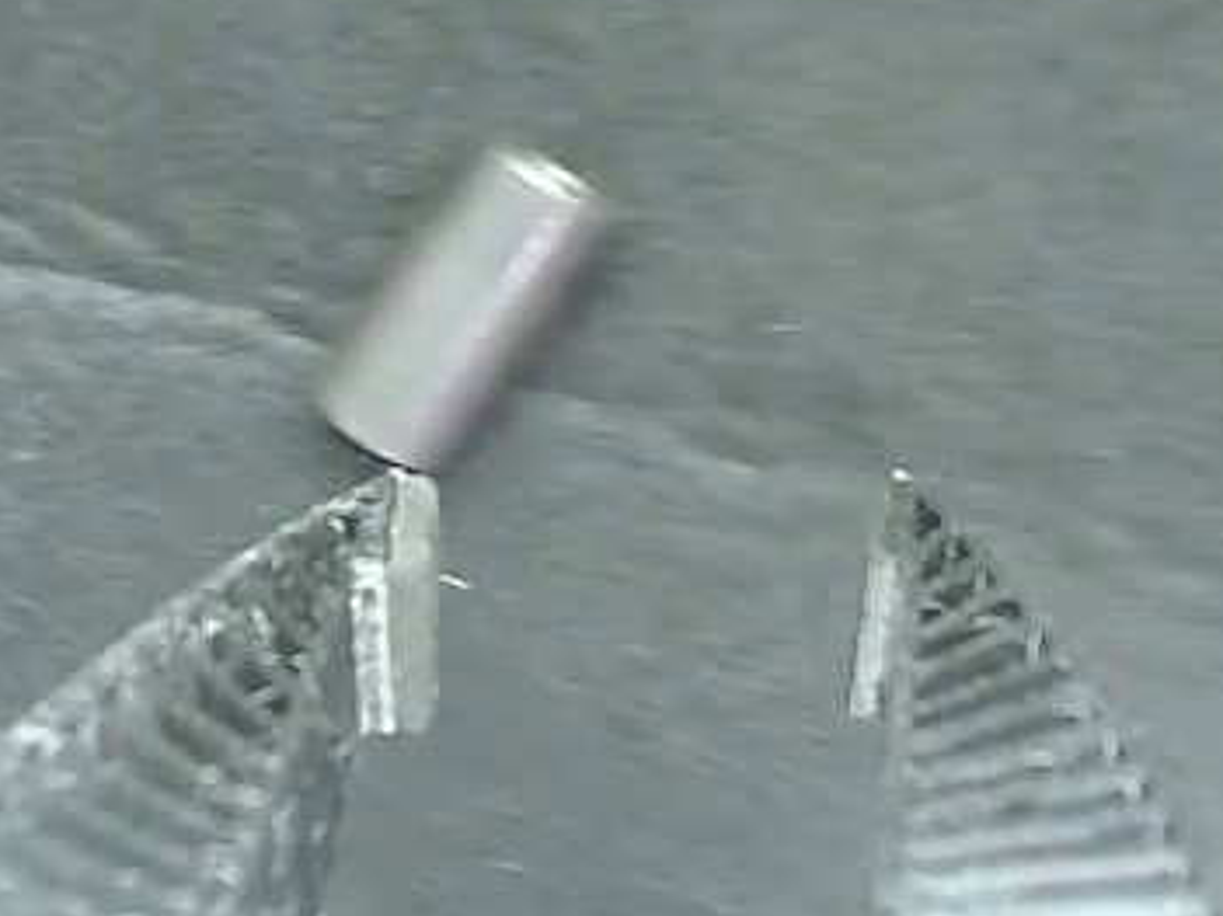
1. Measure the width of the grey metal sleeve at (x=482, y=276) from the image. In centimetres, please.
1.9 centimetres
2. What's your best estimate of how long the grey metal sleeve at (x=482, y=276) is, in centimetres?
4.2 centimetres
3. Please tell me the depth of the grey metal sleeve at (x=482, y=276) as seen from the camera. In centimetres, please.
19.5 centimetres
